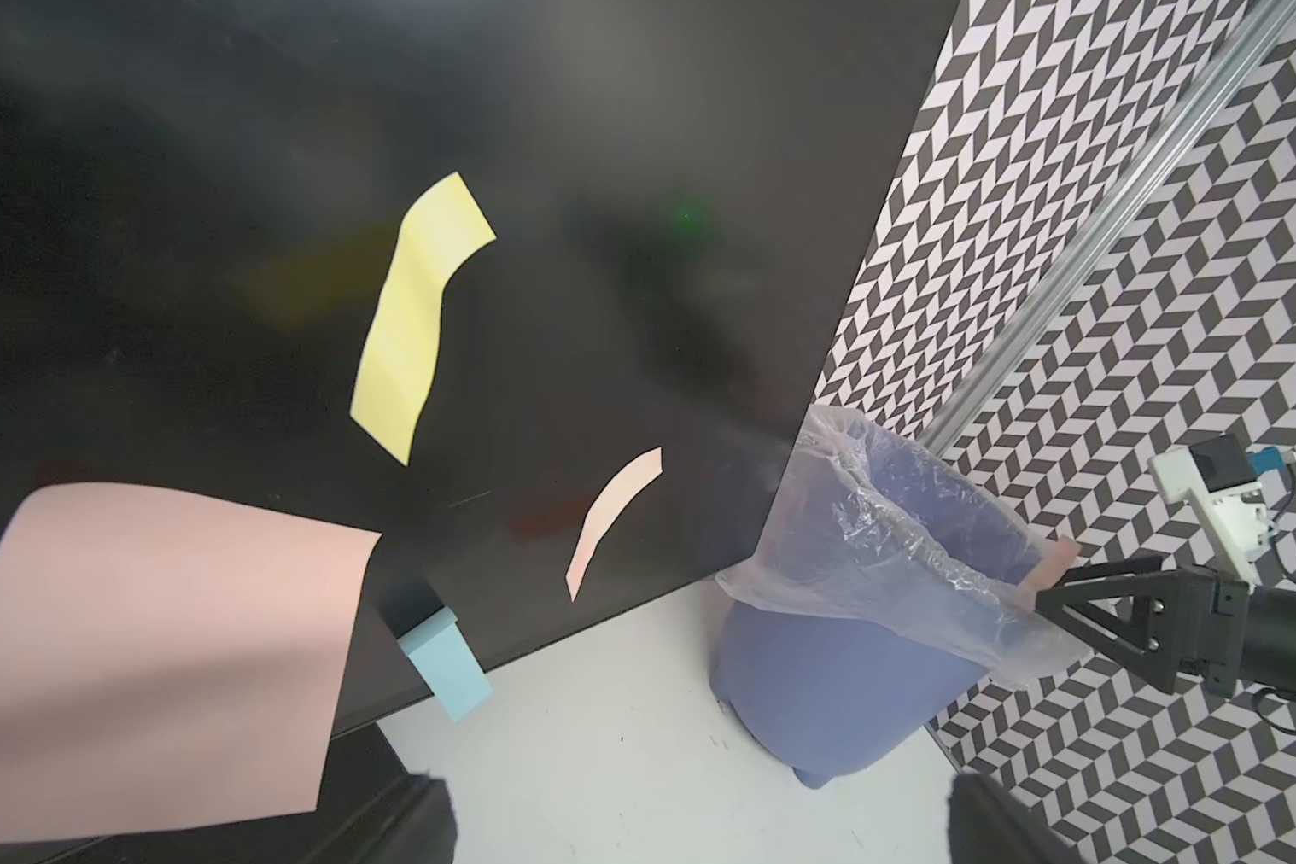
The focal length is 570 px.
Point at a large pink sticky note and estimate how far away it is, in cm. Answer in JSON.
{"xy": [135, 658], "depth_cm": 14.2}
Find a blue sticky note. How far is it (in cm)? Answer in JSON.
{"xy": [444, 658], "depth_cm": 22.8}
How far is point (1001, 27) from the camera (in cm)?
45.4
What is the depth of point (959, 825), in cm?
9.2
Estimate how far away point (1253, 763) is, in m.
0.59
